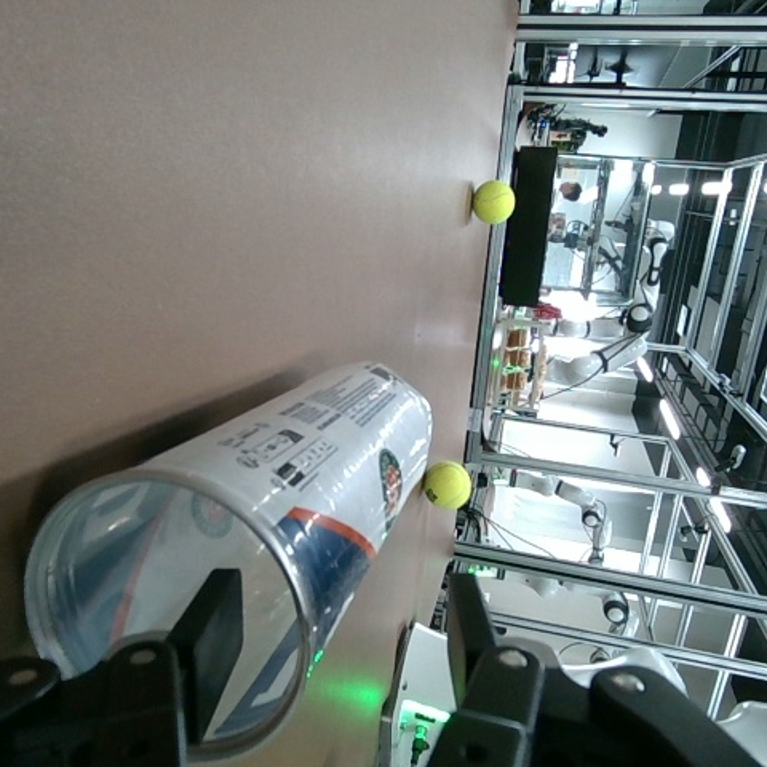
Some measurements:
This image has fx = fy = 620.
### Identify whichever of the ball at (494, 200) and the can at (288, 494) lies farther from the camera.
the ball

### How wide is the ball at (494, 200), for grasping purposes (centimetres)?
6.4 cm

